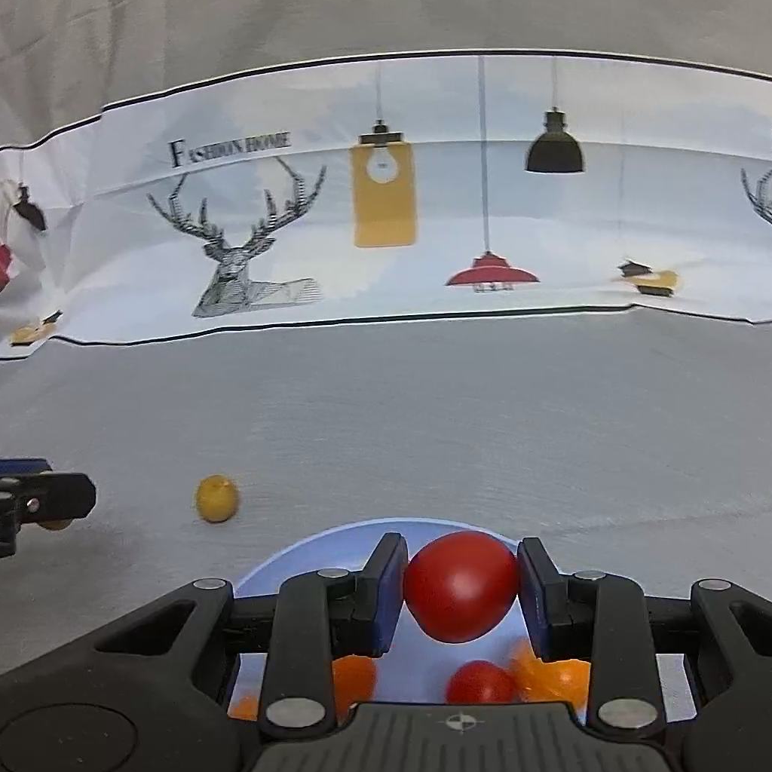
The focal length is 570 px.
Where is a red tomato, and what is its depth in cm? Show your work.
Pixel: (461, 597)
Edges: (433, 539), (492, 629)
Span in pixels = sqrt((492 - 433)**2 + (629 - 539)**2) = 108 px
Actual span ~ 2.6 cm
Distance from the camera = focal length * actual span / span in pixels = 570 * 2.6 / 108 = 13.7 cm
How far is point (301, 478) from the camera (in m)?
0.346
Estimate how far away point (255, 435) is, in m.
0.372
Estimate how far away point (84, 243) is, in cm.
51.8
